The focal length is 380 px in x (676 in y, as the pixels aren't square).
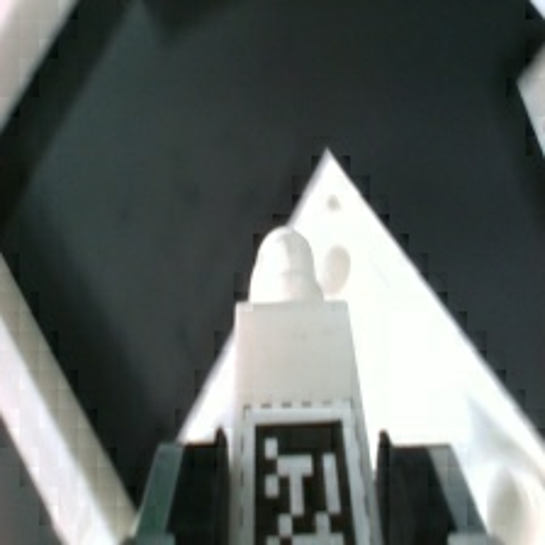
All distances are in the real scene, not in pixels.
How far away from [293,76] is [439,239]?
0.342ft

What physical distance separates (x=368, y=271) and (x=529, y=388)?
0.309 ft

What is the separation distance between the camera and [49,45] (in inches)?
10.28

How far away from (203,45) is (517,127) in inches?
7.62

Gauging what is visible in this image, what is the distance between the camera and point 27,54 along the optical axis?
252 mm

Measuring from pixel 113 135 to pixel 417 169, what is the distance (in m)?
0.192

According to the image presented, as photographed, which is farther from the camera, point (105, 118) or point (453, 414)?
point (105, 118)

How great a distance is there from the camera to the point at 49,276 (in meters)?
0.247

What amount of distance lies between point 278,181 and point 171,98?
0.253ft

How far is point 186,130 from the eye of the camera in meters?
0.247

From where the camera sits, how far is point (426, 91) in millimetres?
233

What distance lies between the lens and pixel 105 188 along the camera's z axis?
0.815 feet

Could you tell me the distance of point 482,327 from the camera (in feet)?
0.718

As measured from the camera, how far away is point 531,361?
0.215 meters

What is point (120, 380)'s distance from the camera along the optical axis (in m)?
0.236

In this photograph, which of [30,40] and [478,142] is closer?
[478,142]

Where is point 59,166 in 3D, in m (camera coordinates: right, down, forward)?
(-0.142, -0.038, 0.253)

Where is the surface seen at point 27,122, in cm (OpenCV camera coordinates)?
(-16.7, -5.5, 25.9)

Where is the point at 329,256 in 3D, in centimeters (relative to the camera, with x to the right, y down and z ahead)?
(3.2, -0.4, 22.8)

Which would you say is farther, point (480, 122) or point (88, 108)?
point (88, 108)

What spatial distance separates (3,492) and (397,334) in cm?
24.5
